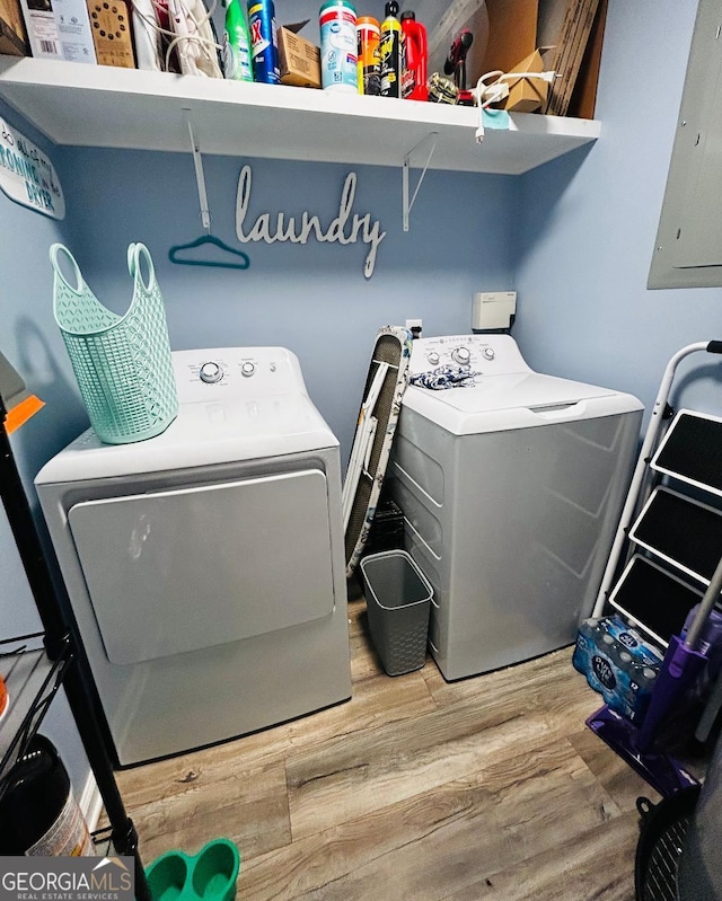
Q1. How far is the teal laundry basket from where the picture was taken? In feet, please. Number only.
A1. 3.3

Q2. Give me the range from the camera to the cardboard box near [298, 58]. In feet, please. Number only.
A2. 4.2

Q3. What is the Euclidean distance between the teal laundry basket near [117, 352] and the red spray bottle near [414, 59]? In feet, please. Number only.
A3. 4.0

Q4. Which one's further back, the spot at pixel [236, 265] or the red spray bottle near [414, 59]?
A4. spot at pixel [236, 265]

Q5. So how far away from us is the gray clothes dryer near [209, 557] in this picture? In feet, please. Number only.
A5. 3.7

